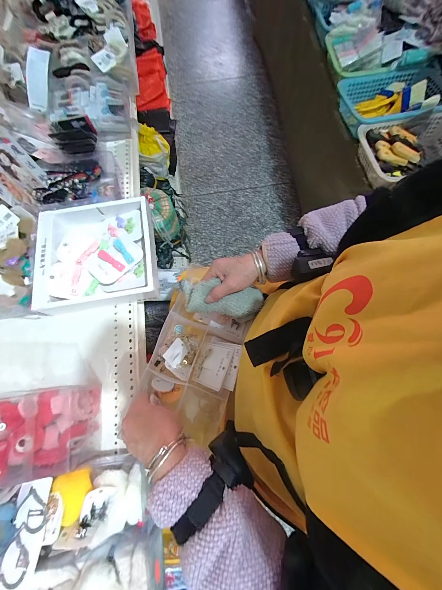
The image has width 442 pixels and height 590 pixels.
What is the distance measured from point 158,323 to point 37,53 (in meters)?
0.770

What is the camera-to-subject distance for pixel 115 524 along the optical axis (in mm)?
324

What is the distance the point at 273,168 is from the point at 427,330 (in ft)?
4.657

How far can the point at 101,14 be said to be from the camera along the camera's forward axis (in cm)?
67.5

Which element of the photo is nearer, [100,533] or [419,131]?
[100,533]

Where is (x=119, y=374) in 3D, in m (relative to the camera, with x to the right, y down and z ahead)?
(-0.197, 0.155, 0.462)

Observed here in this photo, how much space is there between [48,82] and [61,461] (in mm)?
883

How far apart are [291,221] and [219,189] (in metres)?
0.430

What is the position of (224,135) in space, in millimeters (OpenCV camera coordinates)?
(22, -951, 1440)

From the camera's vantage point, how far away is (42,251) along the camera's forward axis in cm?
47.9

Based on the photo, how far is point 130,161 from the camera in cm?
61.7

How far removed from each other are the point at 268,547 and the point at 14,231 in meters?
0.654

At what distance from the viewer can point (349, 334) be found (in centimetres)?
17.9

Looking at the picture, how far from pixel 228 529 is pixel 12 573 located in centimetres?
28.3

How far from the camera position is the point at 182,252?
1.056 m

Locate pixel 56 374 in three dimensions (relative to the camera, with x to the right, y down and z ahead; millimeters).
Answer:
(-322, 155, 461)

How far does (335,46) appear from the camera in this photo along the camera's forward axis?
819mm

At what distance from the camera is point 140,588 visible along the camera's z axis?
30.4 cm

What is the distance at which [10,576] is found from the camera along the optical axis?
28.5 cm

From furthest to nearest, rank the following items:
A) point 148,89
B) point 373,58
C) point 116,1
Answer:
point 148,89 > point 373,58 > point 116,1

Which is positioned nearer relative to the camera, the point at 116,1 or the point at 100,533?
the point at 100,533

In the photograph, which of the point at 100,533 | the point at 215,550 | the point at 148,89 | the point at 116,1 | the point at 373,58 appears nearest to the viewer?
the point at 215,550

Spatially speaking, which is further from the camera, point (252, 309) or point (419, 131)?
point (419, 131)
